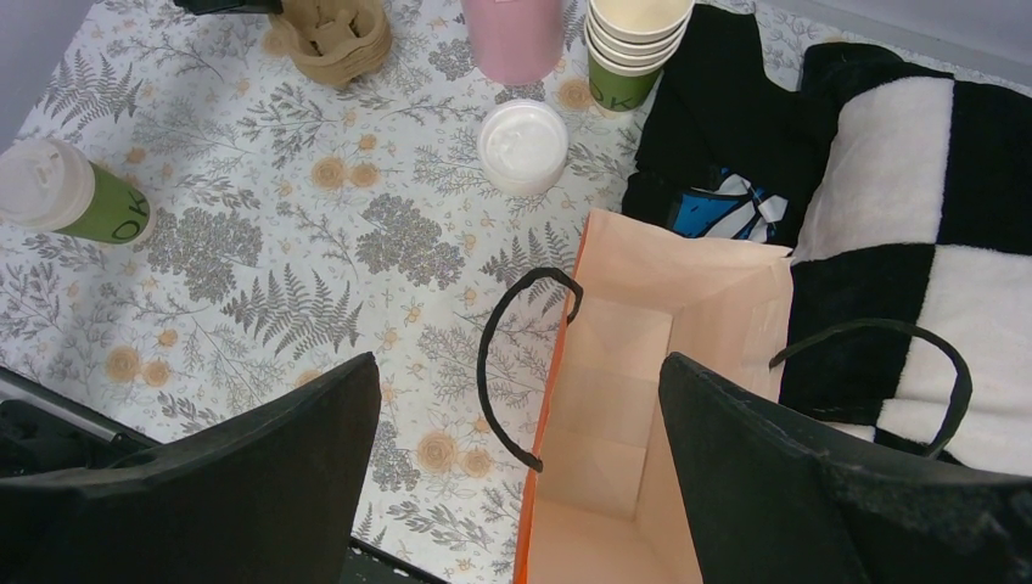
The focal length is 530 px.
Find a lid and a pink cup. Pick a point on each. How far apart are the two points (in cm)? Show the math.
Lid: pixel (525, 140), depth ≈ 54.0 cm
Pink cup: pixel (514, 27), depth ≈ 50.0 cm
Difference across the image ≈ 9.7 cm
Depth difference = 54.0 - 50.0 = 4.0 cm
Total distance = √(difference across the image² + depth difference²) = √(9.7² + 4.0²) = 10.5 cm
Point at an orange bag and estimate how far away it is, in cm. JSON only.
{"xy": [589, 507], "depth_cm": 51.5}
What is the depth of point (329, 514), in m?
0.110
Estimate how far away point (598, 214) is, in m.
0.289
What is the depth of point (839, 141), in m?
0.468
